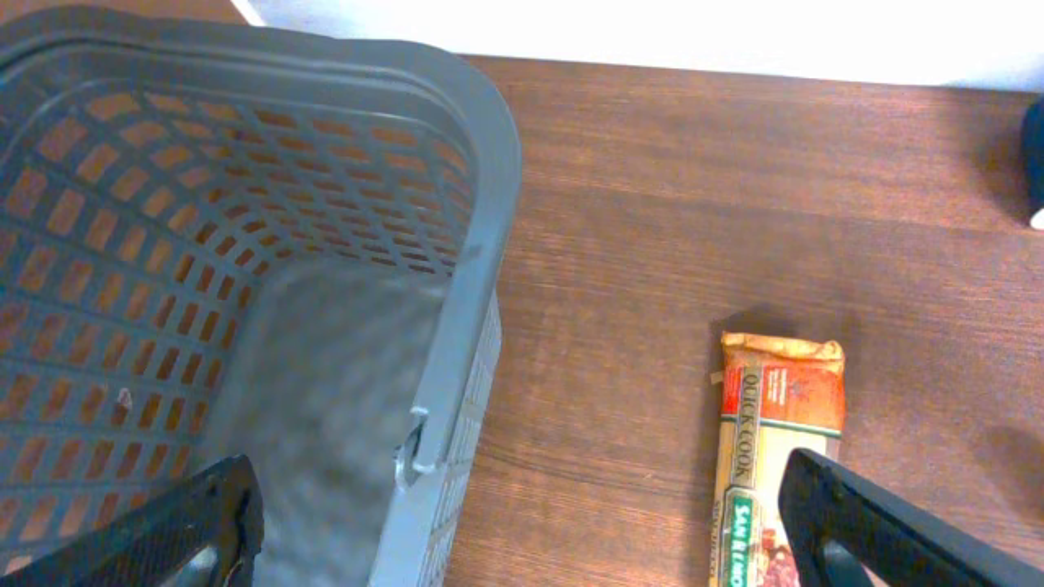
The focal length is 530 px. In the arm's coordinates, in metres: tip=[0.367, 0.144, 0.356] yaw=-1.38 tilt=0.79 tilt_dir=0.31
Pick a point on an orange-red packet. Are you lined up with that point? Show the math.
Orange-red packet: pixel (785, 372)
Where the gripper would land, going straight down: (576, 477)
Error right in the picture ≈ 0.165 m
Error up in the picture ≈ 0.078 m
Picture right, in the arm's axes = (cos(yaw), sin(yaw)) = (cos(-1.38), sin(-1.38)) = (0.190, -0.982)
Picture up, in the arm's axes = (-sin(yaw), cos(yaw)) = (0.982, 0.190)
Move = error right * picture right + error up * picture up = 0.165 * (0.190, -0.982) + 0.078 * (0.982, 0.190) = (0.108, -0.147) m
New position = tip + move = (0.367, 0.144) + (0.108, -0.147) = (0.475, -0.003) m
Length of the move = sqrt(0.108^2 + (-0.147)^2) = 0.182 m
Lined up (within 0.02 m)? 0.182 >= 0.02, so no
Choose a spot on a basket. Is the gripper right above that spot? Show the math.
Basket: pixel (258, 176)
Where the gripper would land, going straight down: (576, 477)
Error right in the picture ≈ -0.210 m
Error up in the picture ≈ 0.196 m
Picture right, in the arm's axes = (cos(yaw), sin(yaw)) = (cos(-1.38), sin(-1.38)) = (0.190, -0.982)
Picture up, in the arm's axes = (-sin(yaw), cos(yaw)) = (0.982, 0.190)
Move = error right * picture right + error up * picture up = -0.210 * (0.190, -0.982) + 0.196 * (0.982, 0.190) = (0.153, 0.243) m
New position = tip + move = (0.367, 0.144) + (0.153, 0.243) = (0.520, 0.387) m
Length of the move = sqrt(0.153^2 + 0.243^2) = 0.287 m
Lined up (within 0.02 m)? 0.287 >= 0.02, so no
